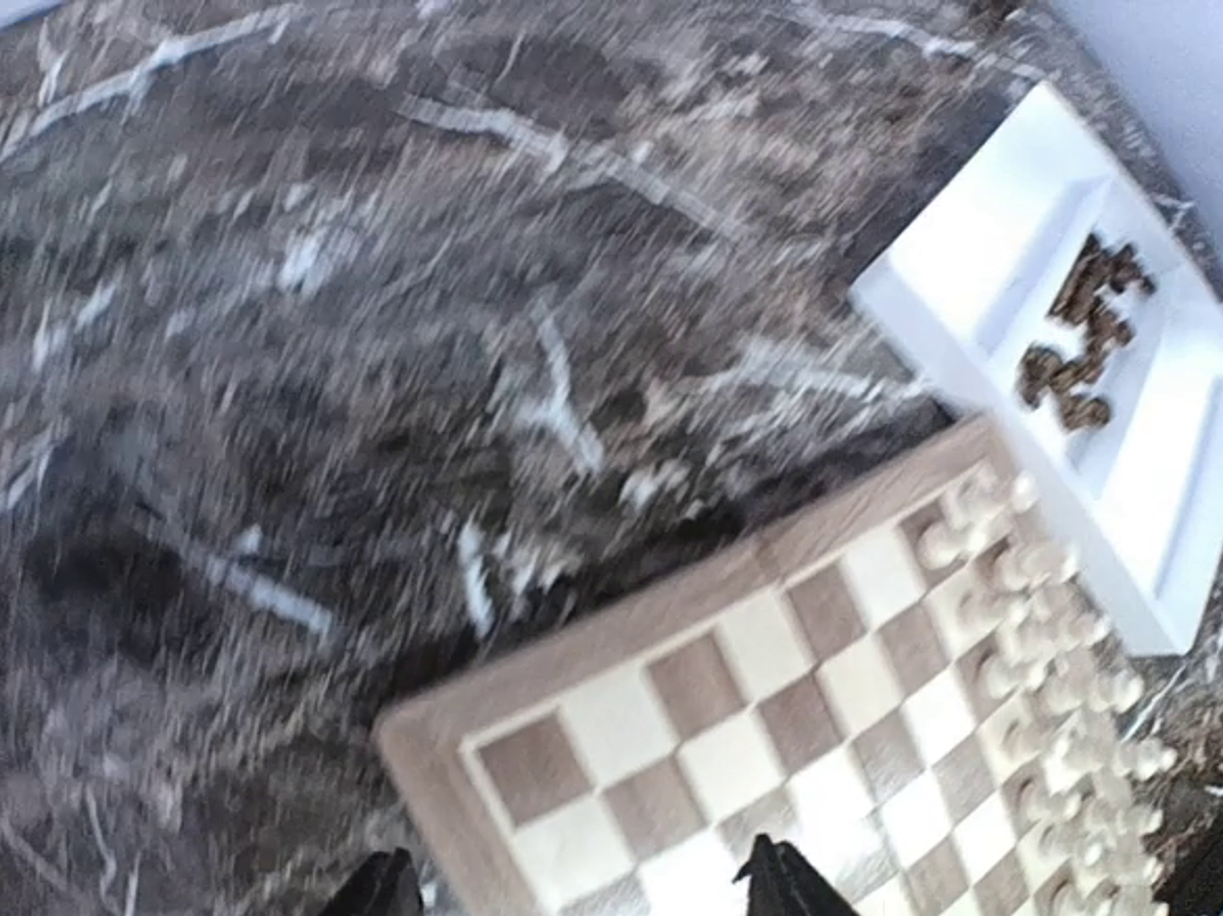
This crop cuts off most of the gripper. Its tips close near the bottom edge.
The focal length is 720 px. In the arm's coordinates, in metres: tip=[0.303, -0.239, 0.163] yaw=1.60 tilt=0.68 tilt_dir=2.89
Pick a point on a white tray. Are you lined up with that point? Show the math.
White tray: at (1138, 491)
Spot straight below the gripper: (492, 770)
Error right in the picture ≈ 0.368 m
Error up in the picture ≈ 0.110 m
Picture right, in the arm's axes = (cos(yaw), sin(yaw)) = (cos(1.60), sin(1.60)) = (-0.029, 1.000)
Picture up, in the arm's axes = (-sin(yaw), cos(yaw)) = (-1.000, -0.029)
Move = error right * picture right + error up * picture up = 0.368 * (-0.029, 1.000) + 0.110 * (-1.000, -0.029) = (-0.121, 0.365) m
Target = tip + move = (0.303, -0.239) + (-0.121, 0.365) = (0.182, 0.126) m
Length of the move = sqrt((-0.121)^2 + 0.365^2) = 0.385 m
Lined up (within 0.02 m)? 0.385 >= 0.02, so no
